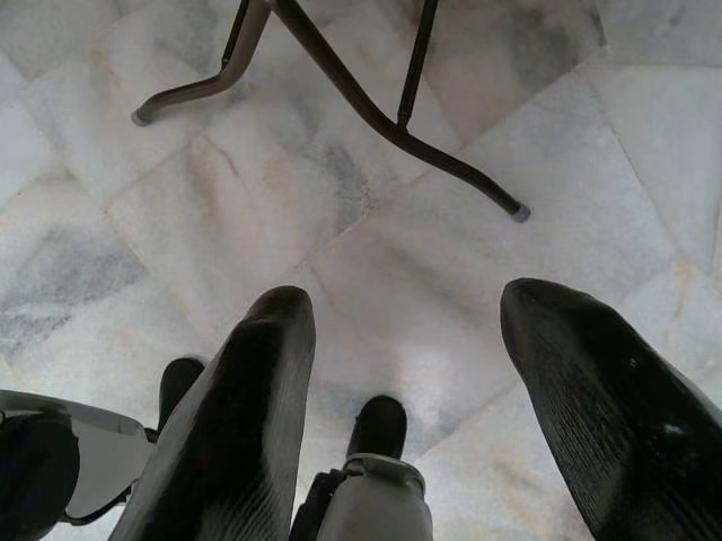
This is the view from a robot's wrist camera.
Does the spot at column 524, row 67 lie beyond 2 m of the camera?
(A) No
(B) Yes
(A) No
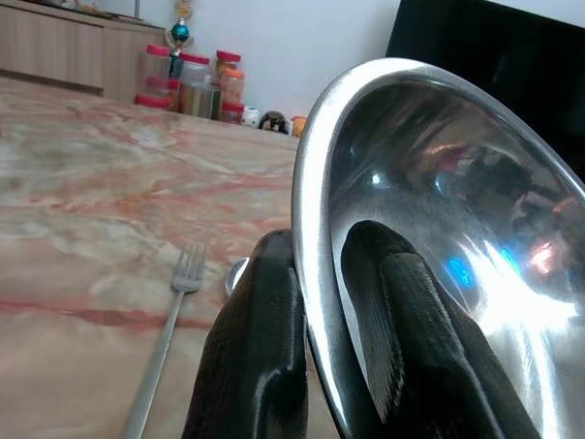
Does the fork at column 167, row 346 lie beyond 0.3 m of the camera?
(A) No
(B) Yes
(A) No
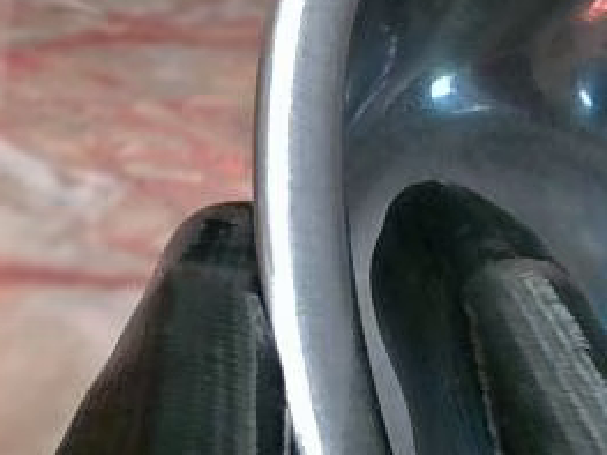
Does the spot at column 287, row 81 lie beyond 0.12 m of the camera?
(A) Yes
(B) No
(B) No
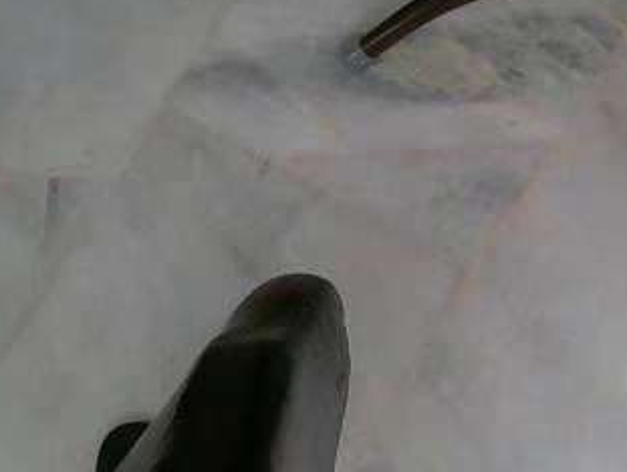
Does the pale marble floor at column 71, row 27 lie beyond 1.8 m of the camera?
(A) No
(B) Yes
(A) No
